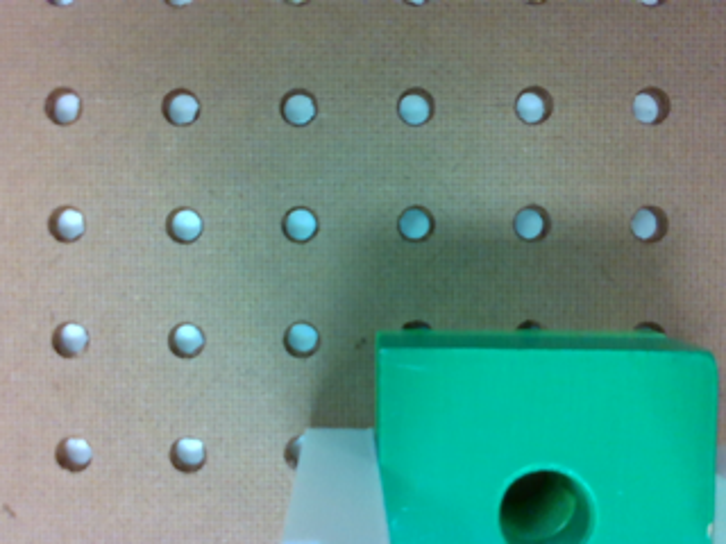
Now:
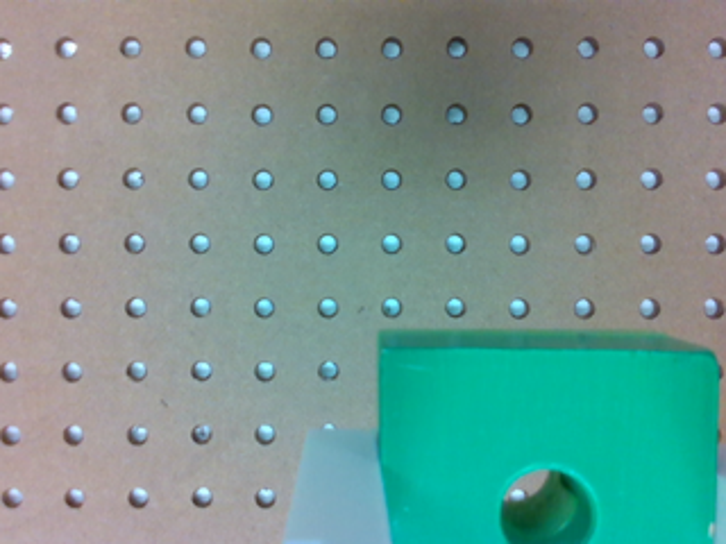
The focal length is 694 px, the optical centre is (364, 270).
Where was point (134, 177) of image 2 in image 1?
out of view
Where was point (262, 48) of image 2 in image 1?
out of view
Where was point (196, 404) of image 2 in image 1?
[65, 513]
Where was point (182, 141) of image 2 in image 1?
[34, 38]
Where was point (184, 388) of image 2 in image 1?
[45, 485]
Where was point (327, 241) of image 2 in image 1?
[300, 220]
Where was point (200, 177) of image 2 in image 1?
[69, 105]
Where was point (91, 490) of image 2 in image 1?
out of view
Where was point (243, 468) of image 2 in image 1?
out of view
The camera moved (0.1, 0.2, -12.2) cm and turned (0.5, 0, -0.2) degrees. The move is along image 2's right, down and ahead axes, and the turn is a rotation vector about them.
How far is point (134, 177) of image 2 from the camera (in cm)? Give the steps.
Match in image 1: out of view, so can't triangulate
Depth ≈ 27.4 cm
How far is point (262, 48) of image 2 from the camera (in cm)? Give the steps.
Match in image 1: out of view, so can't triangulate
Depth ≈ 27.4 cm
